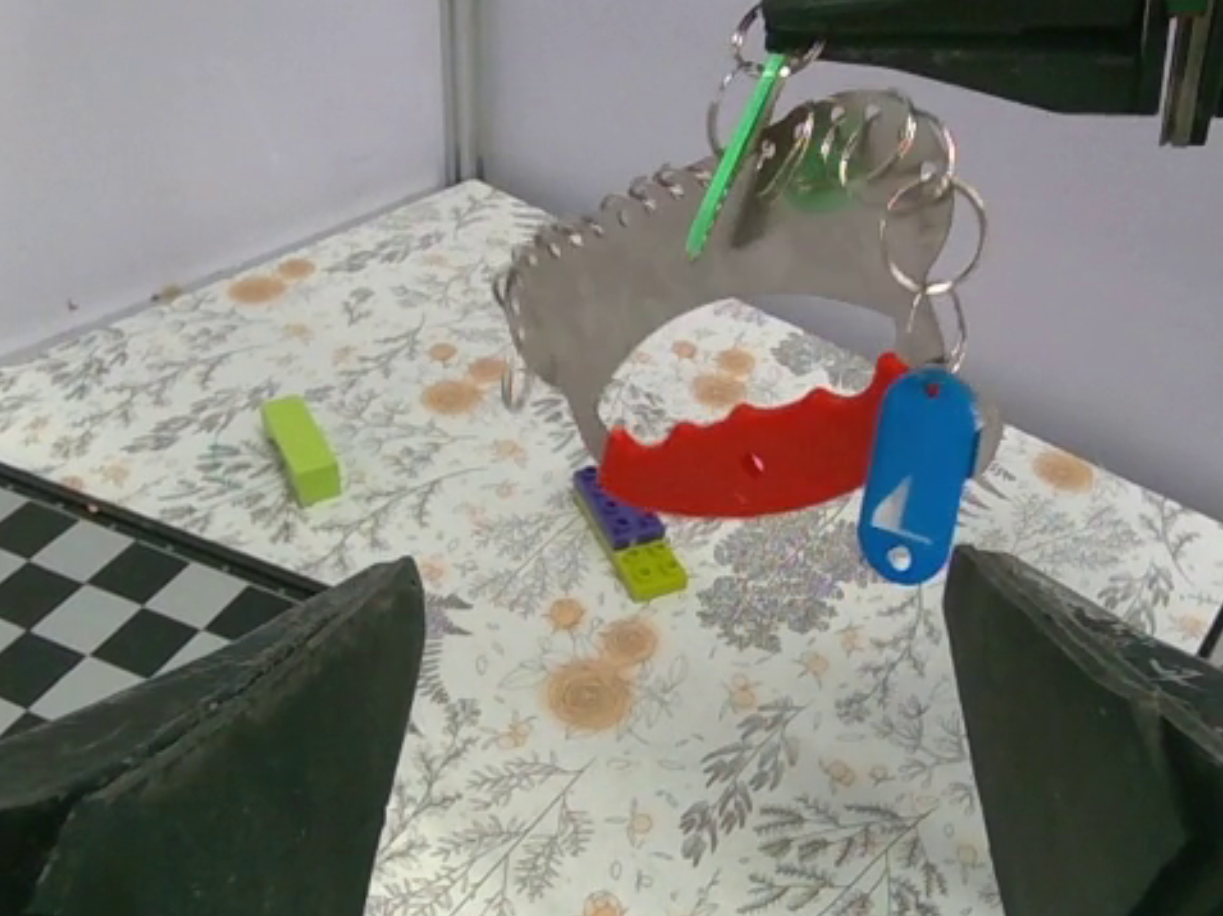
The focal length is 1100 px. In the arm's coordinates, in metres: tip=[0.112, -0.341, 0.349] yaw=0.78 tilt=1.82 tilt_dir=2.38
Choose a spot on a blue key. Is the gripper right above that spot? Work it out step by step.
Blue key: at (930, 418)
Going straight down, the gripper lands: below the picture
Gap right in the picture ≈ 0.049 m
Gap up in the picture ≈ 0.067 m
Picture right, in the arm's axes = (cos(yaw), sin(yaw)) = (cos(0.78), sin(0.78)) = (0.711, 0.703)
Picture up, in the arm's axes = (-sin(yaw), cos(yaw)) = (-0.703, 0.711)
Move = gap right × picture right + gap up × picture up = 0.049 × (0.711, 0.703) + 0.067 × (-0.703, 0.711) = (-0.012, 0.082) m
Target = tip + move = (0.112, -0.341) + (-0.012, 0.082) = (0.100, -0.259) m
Distance to move = √((-0.012)² + 0.082²) = 0.083 m
Lined up (within 0.02 m)? 0.083 ≥ 0.02, so no
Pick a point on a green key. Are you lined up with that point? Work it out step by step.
Green key: at (720, 195)
Going straight down, the gripper lands: below the picture
Gap right in the picture ≈ 0.006 m
Gap up in the picture ≈ 0.112 m
Picture right, in the arm's axes = (cos(yaw), sin(yaw)) = (cos(0.78), sin(0.78)) = (0.711, 0.703)
Picture up, in the arm's axes = (-sin(yaw), cos(yaw)) = (-0.703, 0.711)
Move = gap right × picture right + gap up × picture up = 0.006 × (0.711, 0.703) + 0.112 × (-0.703, 0.711) = (-0.074, 0.084) m
Target = tip + move = (0.112, -0.341) + (-0.074, 0.084) = (0.038, -0.257) m
Distance to move = √((-0.074)² + 0.084²) = 0.112 m
Lined up (within 0.02 m)? 0.112 ≥ 0.02, so no
